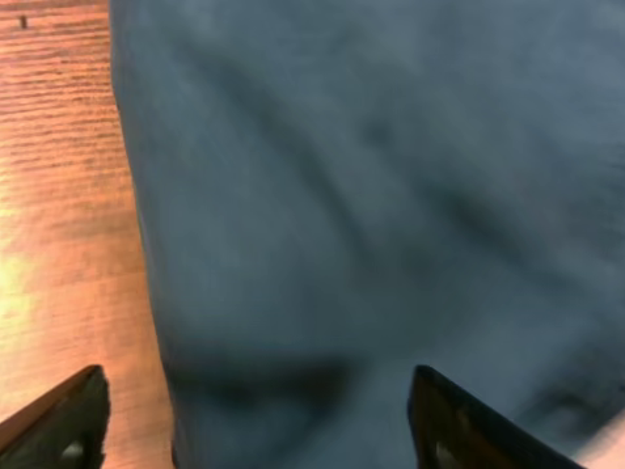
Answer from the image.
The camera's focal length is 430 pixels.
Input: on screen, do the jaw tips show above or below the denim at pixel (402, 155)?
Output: The jaw tips appear below the denim at pixel (402, 155) in the picture.
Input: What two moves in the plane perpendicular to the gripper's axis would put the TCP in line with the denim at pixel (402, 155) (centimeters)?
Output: Go 4.9 cm to the right and 3.3 cm up.
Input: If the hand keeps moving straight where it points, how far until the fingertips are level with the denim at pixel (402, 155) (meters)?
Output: Looks like 0.074 m.
